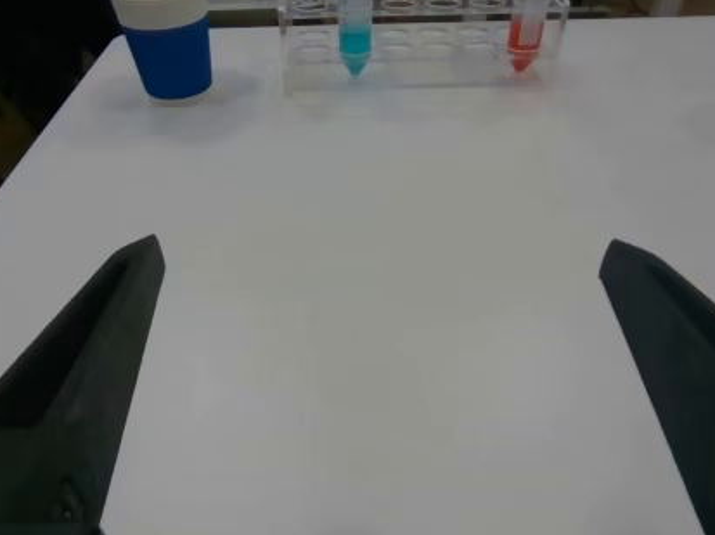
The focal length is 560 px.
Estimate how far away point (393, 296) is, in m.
0.312
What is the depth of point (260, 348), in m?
0.287
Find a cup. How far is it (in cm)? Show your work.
Pixel: (168, 45)
Opposite edges: (127, 38), (208, 34)
Span in the image = sqrt((208 - 127)^2 + (38 - 34)^2) = 81 px
Actual span: about 6.4 cm
Depth = focal length * actual span / span in the image = 560 * 6.4 / 81 = 44.2 cm
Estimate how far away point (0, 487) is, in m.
0.081
